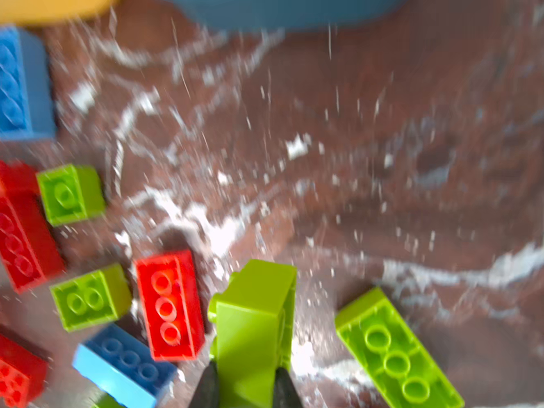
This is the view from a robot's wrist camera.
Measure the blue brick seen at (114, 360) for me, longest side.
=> 6.4cm
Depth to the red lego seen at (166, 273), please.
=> 17.8cm
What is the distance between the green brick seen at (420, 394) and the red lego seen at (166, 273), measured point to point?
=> 15.9cm
